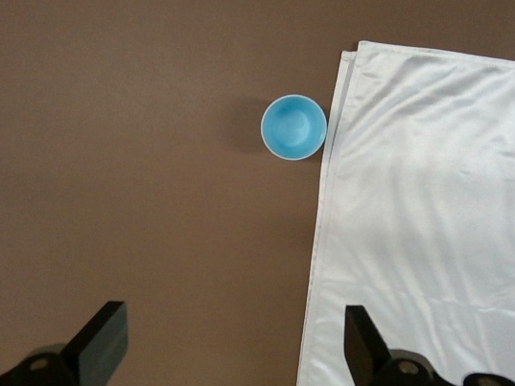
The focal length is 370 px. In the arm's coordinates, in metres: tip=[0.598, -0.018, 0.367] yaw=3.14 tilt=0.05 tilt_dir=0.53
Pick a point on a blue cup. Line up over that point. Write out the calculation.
Blue cup: pixel (293, 124)
Where the gripper would land: (264, 195)
Gap right in the image ≈ 0.043 m
Gap up in the image ≈ 0.100 m
Image right, in the arm's axes = (cos(yaw), sin(yaw)) = (cos(3.14), sin(3.14)) = (-1.000, 0.002)
Image up, in the arm's axes = (-sin(yaw), cos(yaw)) = (-0.002, -1.000)
Move = gap right · image right + gap up · image up = 0.043 · (-1.000, 0.002) + 0.100 · (-0.002, -1.000) = (-0.043, -0.100) m
New position = tip + move = (0.598, -0.018) + (-0.043, -0.100) = (0.555, -0.118) m
Distance to move = √((-0.043)² + (-0.100)²) = 0.109 m
Lined up already (within 0.02 m)? 0.109 ≥ 0.02, so no
